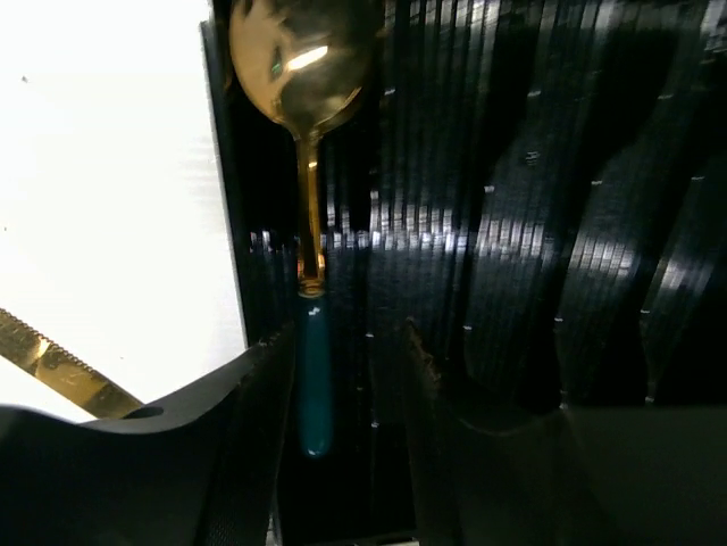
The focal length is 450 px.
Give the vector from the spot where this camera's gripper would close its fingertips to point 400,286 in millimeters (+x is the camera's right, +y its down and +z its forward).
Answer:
(22, -13, 38)

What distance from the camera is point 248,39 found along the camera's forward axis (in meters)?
0.111

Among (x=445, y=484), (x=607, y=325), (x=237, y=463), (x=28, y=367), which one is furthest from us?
(x=607, y=325)

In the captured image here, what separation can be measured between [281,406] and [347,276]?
7.1cm

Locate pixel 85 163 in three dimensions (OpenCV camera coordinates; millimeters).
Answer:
(-97, -40, 154)

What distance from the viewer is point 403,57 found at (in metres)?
0.144

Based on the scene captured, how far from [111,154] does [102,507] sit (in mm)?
140

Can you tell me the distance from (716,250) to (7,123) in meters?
0.288

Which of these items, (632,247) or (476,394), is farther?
(632,247)

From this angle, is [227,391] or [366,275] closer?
[227,391]

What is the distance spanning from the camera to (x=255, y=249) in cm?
17.3

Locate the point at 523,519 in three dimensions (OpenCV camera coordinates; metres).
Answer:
(0.015, 0.022, 0.041)

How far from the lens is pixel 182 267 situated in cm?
17.8

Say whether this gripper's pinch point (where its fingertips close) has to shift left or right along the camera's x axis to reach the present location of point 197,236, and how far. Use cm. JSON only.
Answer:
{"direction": "left", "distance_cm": 5.8}

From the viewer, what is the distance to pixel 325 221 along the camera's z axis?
0.554 feet

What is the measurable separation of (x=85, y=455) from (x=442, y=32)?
148 millimetres

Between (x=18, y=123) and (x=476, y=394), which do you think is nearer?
(x=476, y=394)

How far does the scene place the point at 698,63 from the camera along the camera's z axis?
160 millimetres

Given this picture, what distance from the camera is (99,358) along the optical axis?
0.194 m

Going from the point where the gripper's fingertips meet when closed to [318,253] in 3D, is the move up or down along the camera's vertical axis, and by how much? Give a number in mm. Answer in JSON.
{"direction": "up", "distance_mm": 25}

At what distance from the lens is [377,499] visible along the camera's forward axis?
0.687 feet

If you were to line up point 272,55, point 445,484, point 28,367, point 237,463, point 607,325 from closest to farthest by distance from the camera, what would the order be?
point 445,484
point 237,463
point 272,55
point 28,367
point 607,325

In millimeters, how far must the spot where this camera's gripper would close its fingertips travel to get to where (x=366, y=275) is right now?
38

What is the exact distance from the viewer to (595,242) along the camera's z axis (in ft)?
0.632

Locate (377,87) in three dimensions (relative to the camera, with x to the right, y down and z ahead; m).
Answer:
(0.005, -0.063, 0.148)

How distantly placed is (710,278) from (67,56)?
0.277 m

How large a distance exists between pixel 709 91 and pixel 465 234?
0.343 ft
